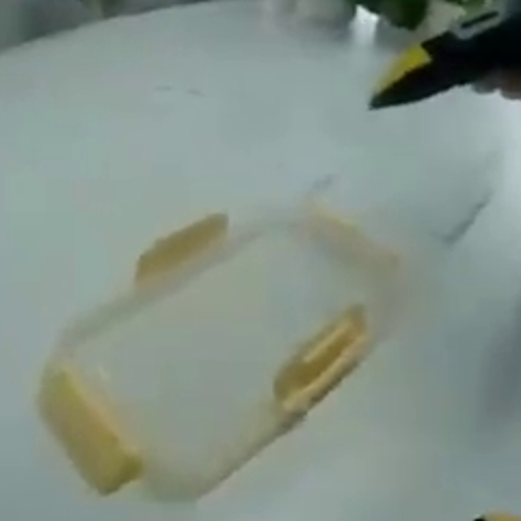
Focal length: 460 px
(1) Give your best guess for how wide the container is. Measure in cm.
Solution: 11.0 cm
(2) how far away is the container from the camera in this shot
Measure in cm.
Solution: 23.1 cm
